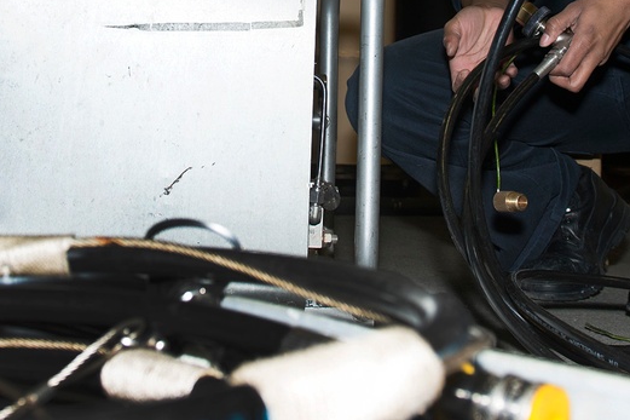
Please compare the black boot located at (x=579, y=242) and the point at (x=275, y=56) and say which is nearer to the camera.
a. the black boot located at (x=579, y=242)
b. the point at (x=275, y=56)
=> b. the point at (x=275, y=56)
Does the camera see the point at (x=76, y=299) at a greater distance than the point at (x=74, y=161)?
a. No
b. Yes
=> a. No
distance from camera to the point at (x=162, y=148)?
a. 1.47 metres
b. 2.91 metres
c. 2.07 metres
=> c. 2.07 metres
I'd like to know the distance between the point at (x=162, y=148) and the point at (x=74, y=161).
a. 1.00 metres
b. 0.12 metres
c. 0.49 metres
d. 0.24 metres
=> b. 0.12 metres
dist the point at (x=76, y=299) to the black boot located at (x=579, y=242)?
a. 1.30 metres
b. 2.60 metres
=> a. 1.30 metres
